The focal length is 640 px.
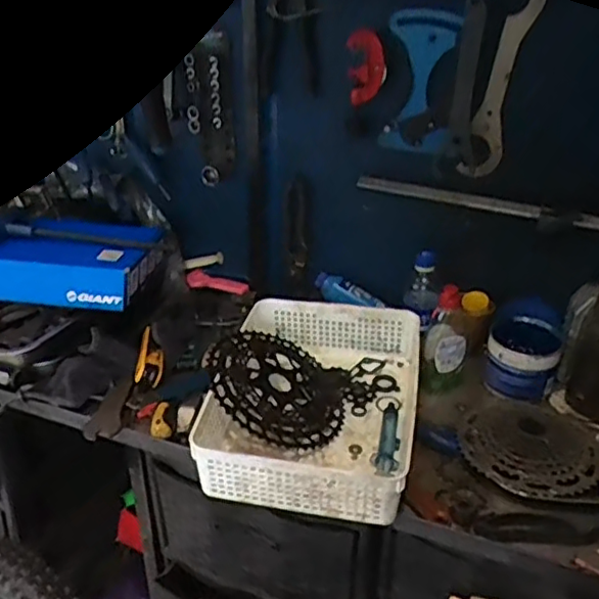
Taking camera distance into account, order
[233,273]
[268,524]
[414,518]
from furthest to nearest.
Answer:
[233,273]
[268,524]
[414,518]

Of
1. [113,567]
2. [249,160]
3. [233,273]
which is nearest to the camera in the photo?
[249,160]

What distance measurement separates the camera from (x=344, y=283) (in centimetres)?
109.2

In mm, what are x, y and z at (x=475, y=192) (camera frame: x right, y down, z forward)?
(256, -155, 929)

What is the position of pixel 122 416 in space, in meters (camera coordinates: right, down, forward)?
(-0.243, 0.161, 0.878)

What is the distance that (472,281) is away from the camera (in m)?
1.024

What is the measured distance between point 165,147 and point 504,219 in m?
0.501

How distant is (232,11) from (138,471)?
696 millimetres

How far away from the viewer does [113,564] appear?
1.368m

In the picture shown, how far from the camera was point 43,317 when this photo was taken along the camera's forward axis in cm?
93.4

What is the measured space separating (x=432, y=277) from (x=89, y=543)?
3.049 feet

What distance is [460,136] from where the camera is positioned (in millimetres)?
913

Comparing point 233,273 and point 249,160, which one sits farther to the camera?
point 233,273

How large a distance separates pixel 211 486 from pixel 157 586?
359mm

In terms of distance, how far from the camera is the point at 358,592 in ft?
2.862

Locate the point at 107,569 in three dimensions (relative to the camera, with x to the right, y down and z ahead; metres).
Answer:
(-0.405, 0.571, 1.351)

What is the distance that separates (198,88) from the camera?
1021 millimetres

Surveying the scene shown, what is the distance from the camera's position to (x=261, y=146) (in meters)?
1.047

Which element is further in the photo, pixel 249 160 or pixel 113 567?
pixel 113 567

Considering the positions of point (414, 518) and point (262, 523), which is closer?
point (414, 518)

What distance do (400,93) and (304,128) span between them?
6.41 inches

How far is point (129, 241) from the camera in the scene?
0.965 m

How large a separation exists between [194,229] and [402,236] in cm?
37.9
